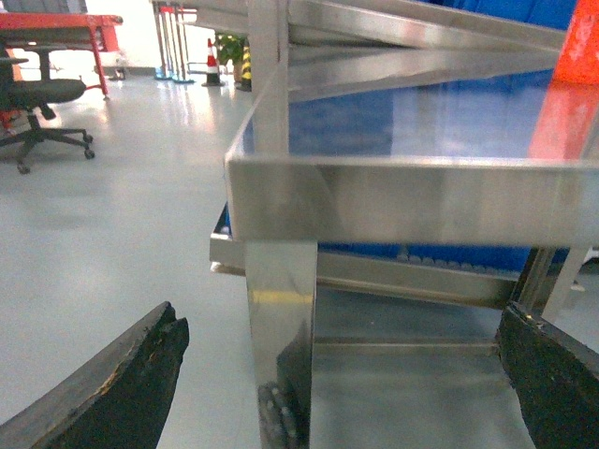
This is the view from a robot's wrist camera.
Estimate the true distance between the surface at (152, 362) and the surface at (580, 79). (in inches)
17.5 in or so.
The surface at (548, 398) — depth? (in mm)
The camera is 80 mm from the surface at (548, 398).
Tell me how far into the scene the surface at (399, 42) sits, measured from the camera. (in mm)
About 668 mm.
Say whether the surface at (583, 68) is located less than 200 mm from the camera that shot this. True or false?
false
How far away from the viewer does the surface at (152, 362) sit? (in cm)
The camera is 8.1 cm from the surface at (152, 362).
